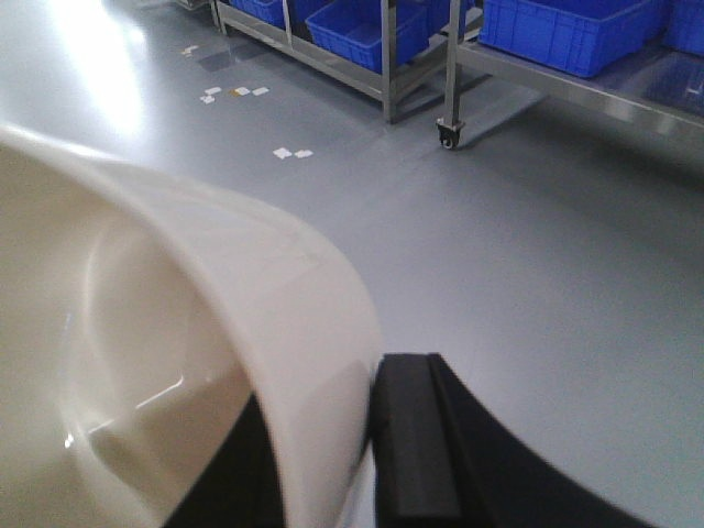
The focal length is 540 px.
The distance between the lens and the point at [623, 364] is 1247mm.
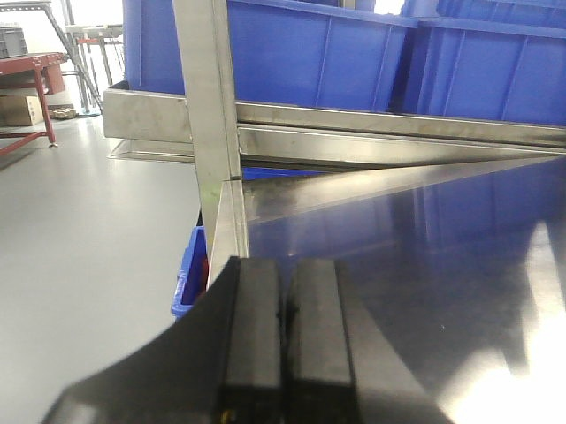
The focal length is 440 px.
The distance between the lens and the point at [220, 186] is 618mm.
